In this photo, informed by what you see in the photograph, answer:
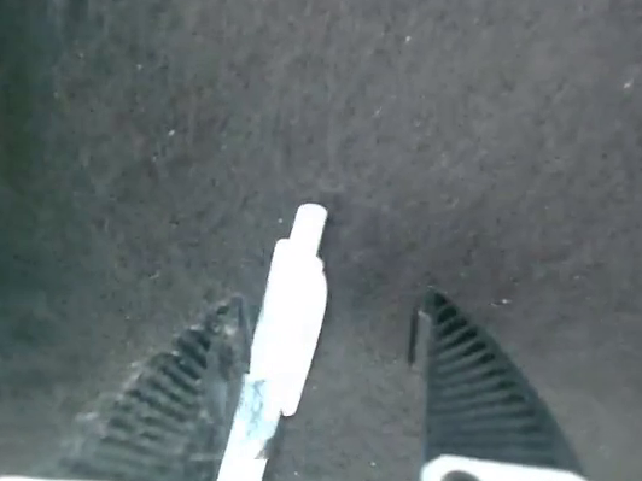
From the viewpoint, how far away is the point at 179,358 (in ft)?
0.336

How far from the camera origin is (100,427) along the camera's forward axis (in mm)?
87

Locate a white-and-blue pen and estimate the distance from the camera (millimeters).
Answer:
(285, 332), 133 millimeters

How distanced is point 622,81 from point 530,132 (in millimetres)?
20

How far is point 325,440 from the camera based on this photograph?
0.515 ft

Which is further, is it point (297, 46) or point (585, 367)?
point (585, 367)

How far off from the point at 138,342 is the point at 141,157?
0.171 ft

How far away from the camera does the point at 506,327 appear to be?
5.48 inches

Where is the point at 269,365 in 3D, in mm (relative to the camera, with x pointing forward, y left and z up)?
(133, 13, -31)

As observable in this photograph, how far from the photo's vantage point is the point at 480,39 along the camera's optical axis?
111mm

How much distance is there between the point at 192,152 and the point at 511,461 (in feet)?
0.284

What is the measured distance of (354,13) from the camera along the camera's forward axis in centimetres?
11.0

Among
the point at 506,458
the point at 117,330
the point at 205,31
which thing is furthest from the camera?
the point at 117,330

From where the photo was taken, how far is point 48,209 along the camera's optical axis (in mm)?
127

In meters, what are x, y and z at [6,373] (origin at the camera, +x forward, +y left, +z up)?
(0.148, 0.087, -0.037)

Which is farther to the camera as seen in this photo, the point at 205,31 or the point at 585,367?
the point at 585,367

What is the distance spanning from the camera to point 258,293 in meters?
0.137

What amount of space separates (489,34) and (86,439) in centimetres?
10.4
